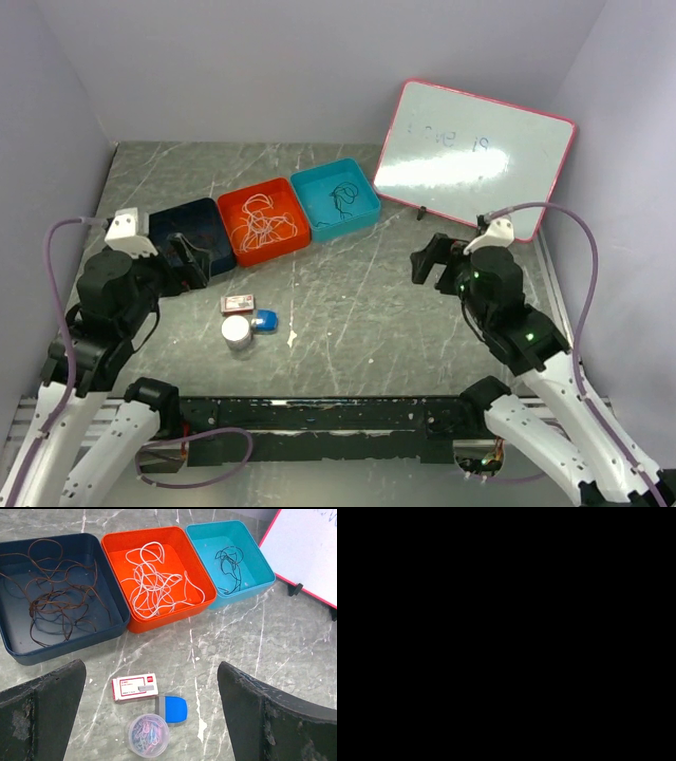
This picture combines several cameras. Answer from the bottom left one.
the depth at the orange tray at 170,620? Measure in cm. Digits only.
43.9
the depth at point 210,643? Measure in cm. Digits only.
47.8
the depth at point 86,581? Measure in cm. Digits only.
42.3
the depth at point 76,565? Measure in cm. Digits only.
42.2
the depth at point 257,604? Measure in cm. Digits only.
57.1
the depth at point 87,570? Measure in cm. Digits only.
43.1
